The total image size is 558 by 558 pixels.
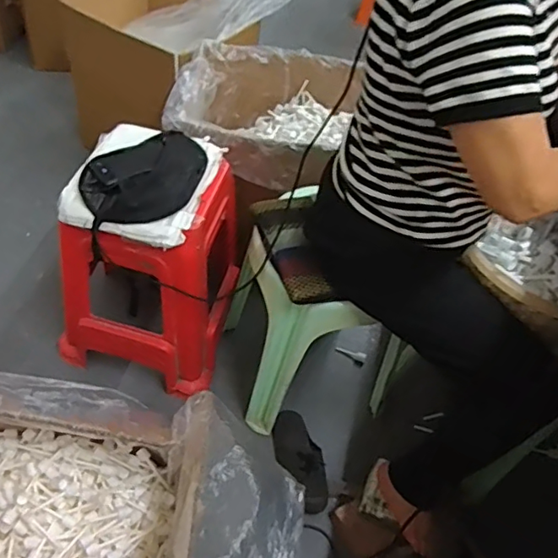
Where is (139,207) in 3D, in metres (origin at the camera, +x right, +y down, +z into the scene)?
(-0.253, -0.126, 0.953)

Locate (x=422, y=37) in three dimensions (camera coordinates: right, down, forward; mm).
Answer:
(144, -252, 626)

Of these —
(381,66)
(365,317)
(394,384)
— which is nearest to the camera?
(381,66)

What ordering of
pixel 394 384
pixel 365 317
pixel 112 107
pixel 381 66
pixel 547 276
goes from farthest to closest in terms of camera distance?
pixel 112 107, pixel 394 384, pixel 365 317, pixel 547 276, pixel 381 66

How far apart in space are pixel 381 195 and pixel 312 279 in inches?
7.50

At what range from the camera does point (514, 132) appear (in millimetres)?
602

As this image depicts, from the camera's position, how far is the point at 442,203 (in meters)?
0.802

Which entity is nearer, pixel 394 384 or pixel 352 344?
pixel 394 384

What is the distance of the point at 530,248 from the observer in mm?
903

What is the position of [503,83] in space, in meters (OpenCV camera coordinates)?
(0.212, -0.187, 0.588)

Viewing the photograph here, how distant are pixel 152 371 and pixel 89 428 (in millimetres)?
539

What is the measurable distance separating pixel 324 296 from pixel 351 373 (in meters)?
0.535

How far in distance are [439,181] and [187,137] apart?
1.868 ft

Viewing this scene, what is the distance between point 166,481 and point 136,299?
58.5 centimetres

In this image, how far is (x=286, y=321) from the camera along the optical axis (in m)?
1.028

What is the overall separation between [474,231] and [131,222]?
555 millimetres

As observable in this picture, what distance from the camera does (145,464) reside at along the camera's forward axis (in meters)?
0.886

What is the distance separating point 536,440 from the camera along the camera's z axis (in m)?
1.060

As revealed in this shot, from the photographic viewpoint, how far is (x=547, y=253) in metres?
0.888

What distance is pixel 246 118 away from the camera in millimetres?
1549

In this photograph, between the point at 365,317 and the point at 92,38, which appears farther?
the point at 92,38

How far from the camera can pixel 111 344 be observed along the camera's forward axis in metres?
1.177

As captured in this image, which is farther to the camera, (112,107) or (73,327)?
(112,107)
